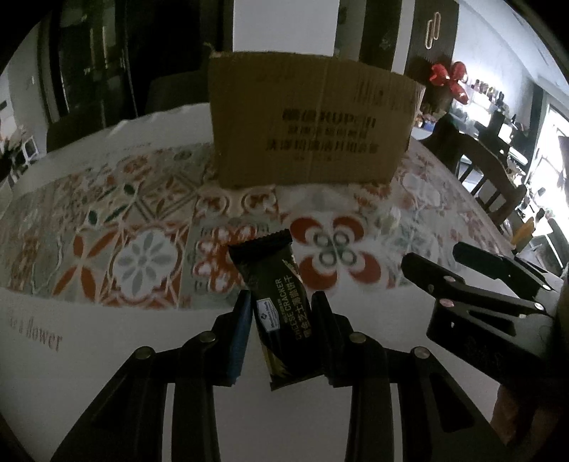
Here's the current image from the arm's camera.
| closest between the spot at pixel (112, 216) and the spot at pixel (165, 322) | the spot at pixel (165, 322) |
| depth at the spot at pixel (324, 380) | 12.4 cm |
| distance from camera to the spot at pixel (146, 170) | 27.3 cm |
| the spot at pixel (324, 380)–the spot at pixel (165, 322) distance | 12.3 cm |
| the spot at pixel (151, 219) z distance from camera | 20.9 cm |
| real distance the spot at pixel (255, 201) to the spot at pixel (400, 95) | 20.1 cm |
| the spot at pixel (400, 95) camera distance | 16.6 cm |
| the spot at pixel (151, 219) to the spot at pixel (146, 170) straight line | 12.2 cm |
